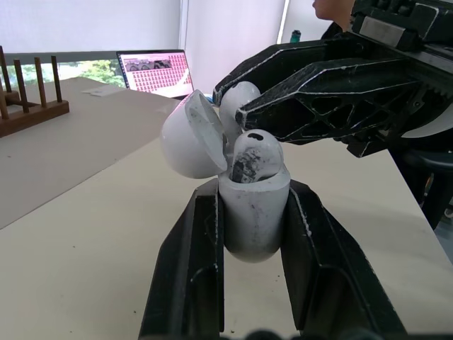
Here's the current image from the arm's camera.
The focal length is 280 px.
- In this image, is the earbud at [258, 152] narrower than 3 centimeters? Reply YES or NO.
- YES
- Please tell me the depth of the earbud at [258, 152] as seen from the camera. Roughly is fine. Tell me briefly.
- 7 centimeters.
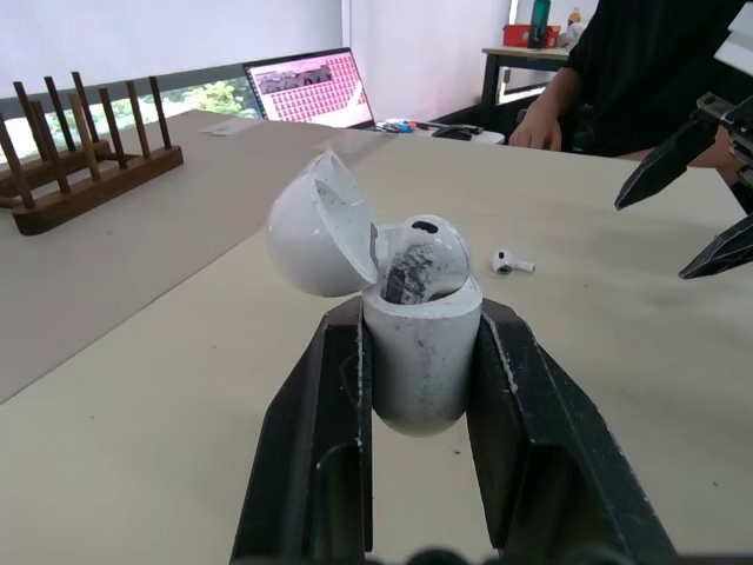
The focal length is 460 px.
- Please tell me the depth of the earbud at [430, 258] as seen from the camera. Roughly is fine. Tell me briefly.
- 8 centimeters.
